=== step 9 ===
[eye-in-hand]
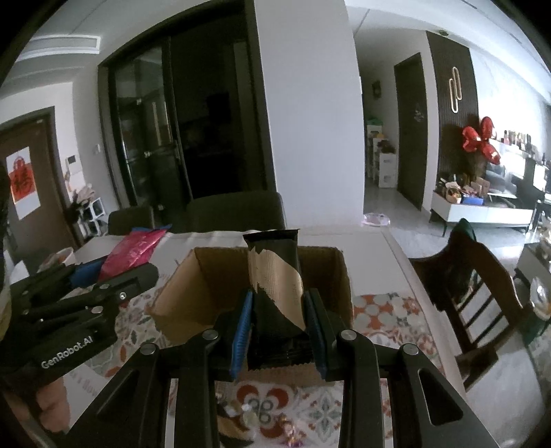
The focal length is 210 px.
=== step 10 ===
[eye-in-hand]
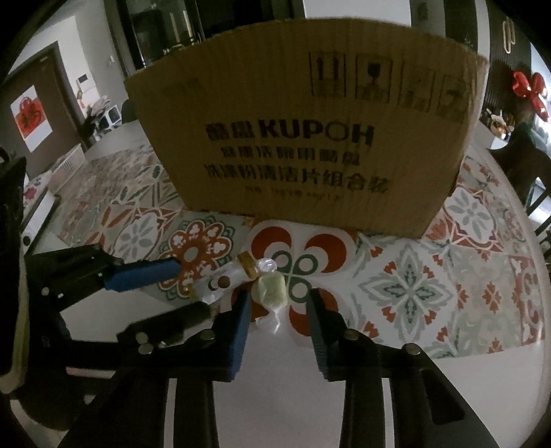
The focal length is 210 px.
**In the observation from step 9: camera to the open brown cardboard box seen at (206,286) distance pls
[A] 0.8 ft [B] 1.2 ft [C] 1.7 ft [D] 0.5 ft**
[B]

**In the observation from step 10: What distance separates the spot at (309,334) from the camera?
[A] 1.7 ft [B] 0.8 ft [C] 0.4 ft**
[C]

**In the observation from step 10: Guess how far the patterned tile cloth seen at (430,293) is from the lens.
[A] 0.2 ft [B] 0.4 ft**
[B]

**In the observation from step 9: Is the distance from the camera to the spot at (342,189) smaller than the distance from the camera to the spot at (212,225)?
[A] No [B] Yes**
[A]

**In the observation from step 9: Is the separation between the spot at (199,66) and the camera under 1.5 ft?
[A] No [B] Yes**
[A]

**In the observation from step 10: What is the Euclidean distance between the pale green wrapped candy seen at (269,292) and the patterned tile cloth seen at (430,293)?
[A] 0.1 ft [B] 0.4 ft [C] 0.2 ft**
[B]

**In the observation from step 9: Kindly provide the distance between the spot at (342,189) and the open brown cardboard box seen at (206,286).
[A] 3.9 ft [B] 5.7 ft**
[A]

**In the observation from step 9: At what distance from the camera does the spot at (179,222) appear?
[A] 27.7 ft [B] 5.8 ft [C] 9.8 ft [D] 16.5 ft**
[B]

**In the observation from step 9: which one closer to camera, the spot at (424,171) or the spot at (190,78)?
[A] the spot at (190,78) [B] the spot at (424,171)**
[A]

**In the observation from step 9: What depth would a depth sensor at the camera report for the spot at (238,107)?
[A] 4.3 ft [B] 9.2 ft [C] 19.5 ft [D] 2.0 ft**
[A]

